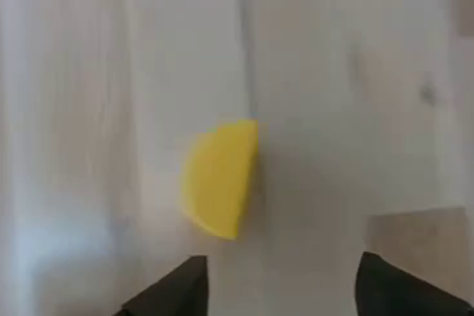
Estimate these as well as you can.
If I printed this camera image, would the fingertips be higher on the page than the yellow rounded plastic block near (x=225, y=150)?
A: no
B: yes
A
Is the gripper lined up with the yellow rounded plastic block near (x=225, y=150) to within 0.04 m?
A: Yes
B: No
A
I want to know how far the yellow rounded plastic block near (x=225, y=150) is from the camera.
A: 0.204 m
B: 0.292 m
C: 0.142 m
C
